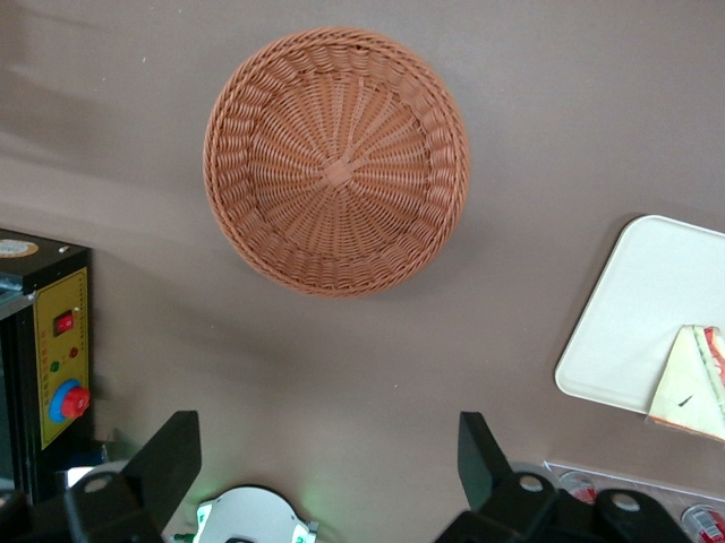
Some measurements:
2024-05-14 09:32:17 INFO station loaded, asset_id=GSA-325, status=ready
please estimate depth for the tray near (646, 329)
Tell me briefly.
It's 0.585 m away.
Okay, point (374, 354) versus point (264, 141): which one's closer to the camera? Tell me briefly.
The closer one is point (264, 141).
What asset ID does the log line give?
The asset ID is GSA-325.
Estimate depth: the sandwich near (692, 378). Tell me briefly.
Looks like 0.559 m.
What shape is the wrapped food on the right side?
It is a triangular wedge.
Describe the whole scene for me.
A camera looks down on a grayish-brown surface with a round woven basket near the top and a white tray with a wrapped sandwich on the right. A black box with a yellow panel and red controls sits on the left. Dark gripper parts, a white rounded device and some cans show along the bottom.
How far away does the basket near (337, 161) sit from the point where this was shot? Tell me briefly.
0.519 m.
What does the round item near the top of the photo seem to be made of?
Woven wicker or rattan
